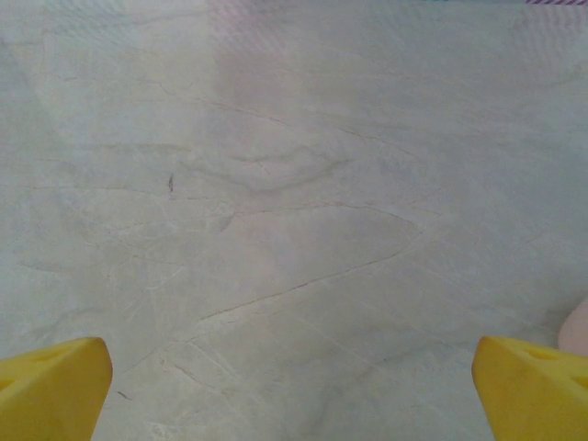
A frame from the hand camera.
* **the spot at (319,364) range from camera (centimetres):** 15
* **the spot at (429,156) range from camera (centimetres):** 23
* **the spot at (110,60) range from camera (centimetres):** 28
* **the spot at (505,278) range from camera (centimetres):** 17
